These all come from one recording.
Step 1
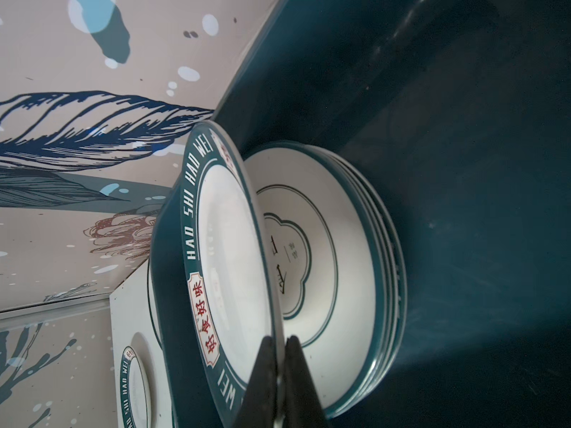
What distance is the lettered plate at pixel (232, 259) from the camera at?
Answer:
0.176 metres
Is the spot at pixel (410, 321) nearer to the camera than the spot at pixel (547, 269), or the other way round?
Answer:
the spot at pixel (547, 269)
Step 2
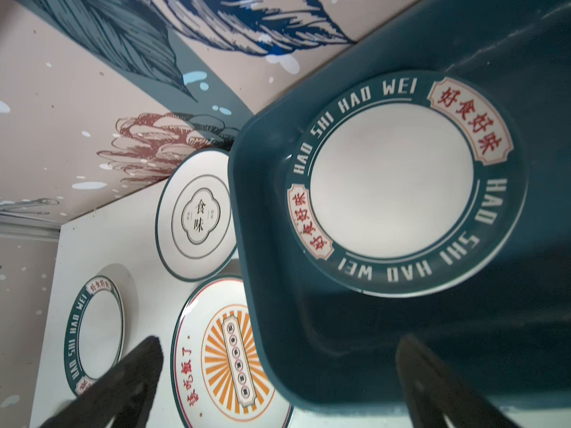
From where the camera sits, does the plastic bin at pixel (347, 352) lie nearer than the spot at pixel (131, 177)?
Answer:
yes
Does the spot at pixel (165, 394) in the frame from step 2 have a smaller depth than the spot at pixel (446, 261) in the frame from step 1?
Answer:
no
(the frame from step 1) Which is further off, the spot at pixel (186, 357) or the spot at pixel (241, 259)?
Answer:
the spot at pixel (186, 357)
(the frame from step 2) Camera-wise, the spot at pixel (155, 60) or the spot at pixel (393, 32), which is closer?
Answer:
the spot at pixel (393, 32)
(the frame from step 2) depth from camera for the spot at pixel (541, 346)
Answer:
0.162 metres
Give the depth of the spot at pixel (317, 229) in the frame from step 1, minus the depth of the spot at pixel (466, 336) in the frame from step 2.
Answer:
-0.033 metres
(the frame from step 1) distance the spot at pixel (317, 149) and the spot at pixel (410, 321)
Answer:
0.113 metres
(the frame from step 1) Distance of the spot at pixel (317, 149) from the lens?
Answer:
0.157 metres
